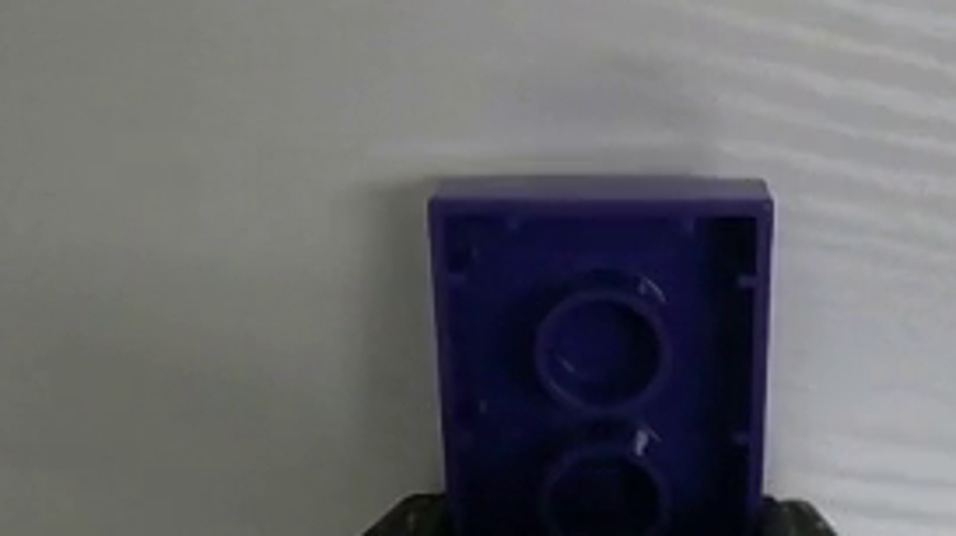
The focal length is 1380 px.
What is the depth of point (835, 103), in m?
0.139
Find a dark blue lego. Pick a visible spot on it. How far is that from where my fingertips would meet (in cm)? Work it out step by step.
Where the fingertips would meet: pixel (604, 526), depth ≈ 14.9 cm
Dark blue lego: pixel (604, 303), depth ≈ 13.1 cm
Ahead = object depth - fingertip depth = 13.1 - 14.9 = -1.8 cm
Right of the fingertips ≈ 0.1 cm
Down from the fingertips ≈ -2.3 cm
Straight-line distance = √(ahead² + right² + down²) = √((-1.8)² + 0.1² + (-2.3)²) = 2.9 cm
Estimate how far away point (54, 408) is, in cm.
14.1
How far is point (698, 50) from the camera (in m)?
0.136
